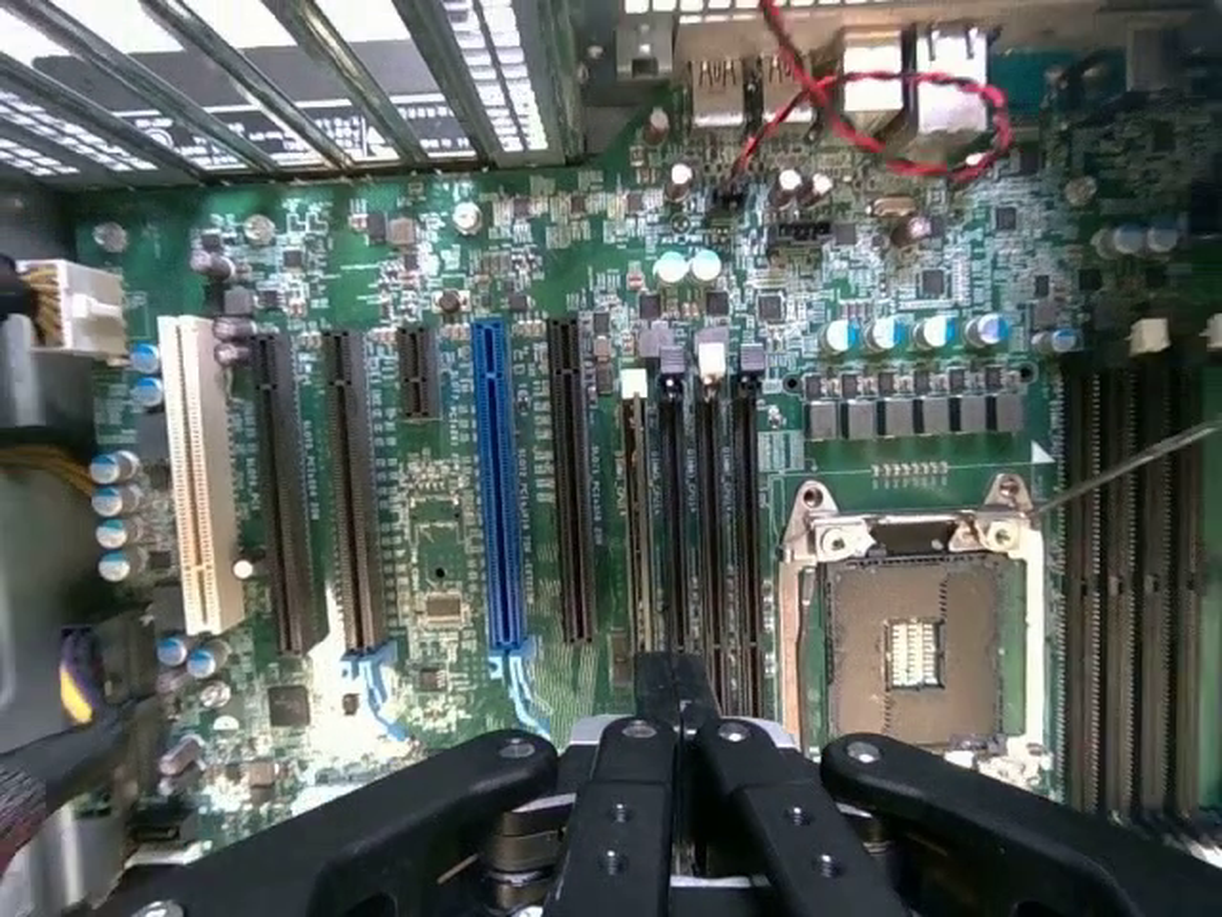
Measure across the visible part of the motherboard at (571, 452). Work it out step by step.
Physical size ≈ 30.5 cm
Edges: (102, 471), (1178, 429)
Apparent size = √((1178 - 102)² + (471 - 429)²) = 1077 px
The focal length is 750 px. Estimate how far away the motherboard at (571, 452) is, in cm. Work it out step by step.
Depth = focal length × physical size / apparent size = 750 × 30.5 / 1077 = 21.2 cm
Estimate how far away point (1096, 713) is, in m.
0.221
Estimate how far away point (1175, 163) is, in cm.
21.0
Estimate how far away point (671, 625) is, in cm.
21.7
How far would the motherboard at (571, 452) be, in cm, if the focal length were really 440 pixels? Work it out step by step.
Depth = focal length × physical size / apparent size = 440 × 30.5 / 1077 = 12.5 cm
